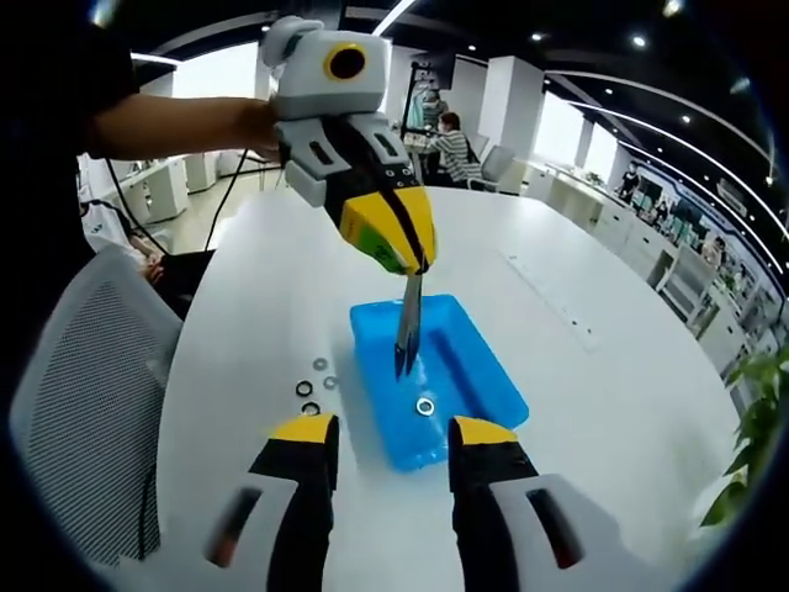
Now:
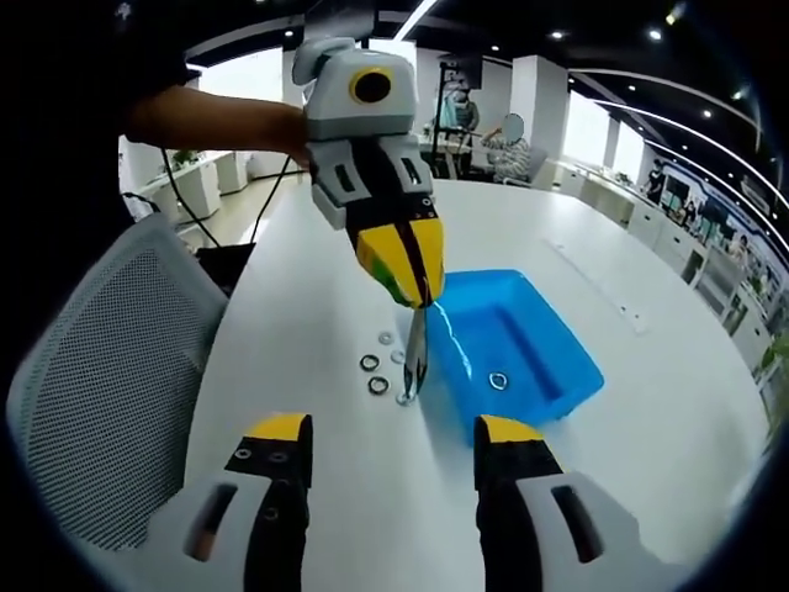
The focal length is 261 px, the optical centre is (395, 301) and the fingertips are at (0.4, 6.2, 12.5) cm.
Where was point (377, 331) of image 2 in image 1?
[313, 357]
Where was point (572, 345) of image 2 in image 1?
[499, 374]
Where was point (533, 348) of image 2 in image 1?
[465, 373]
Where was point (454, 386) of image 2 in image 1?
[378, 414]
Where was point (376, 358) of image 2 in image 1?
[310, 384]
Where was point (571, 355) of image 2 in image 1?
[498, 384]
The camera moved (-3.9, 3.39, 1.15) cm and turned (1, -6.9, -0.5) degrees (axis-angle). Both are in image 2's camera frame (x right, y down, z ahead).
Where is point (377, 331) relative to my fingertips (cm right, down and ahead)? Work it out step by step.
Same point in image 1: (313, 357)
Lens distortion: too large to triangulate
Estimated depth ≈ 27.2 cm
Right of the camera = (x - centre x) * depth / focal length = (377 - 395) * 27.2 / 261 = -1.9 cm
Down from the camera = (y - centre y) * depth / focal length = (331 - 301) * 27.2 / 261 = 3.1 cm
Offset = (right, down, depth) - fingertips = (-1.9, 3.1, 27.2) - (0.4, 6.2, 12.5) = (-2.3, -3.1, 14.7) cm
Between the fingers? no
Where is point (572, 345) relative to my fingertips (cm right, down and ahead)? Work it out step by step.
Same point in image 1: (499, 374)
Lens distortion: noticeable, but triangulation still works here
Without the rotation = (499, 374) rotated by (-1, 6.9, 0.5) degrees = (537, 384)
Shift in y = 384 - 345 = 39 px
Pixels from centre = 384 - 301 = 83 px
Depth = (focal length * move down - pixels from centre * move ahead) / shift = (261 * 3.39 - 83 * 1.15) / 39 = (884.79 - 95.45) / 39 = 789.34 / 39 = 20.2 cm
Right of the camera ≈ 16.6 cm
Down from the camera ≈ 4.2 cm
Offset = (right, down, depth) - fingertips = (16.6, 4.2, 20.2) - (0.4, 6.2, 12.5) = (16.2, -2.0, 7.7) cm
Between the fingers? no
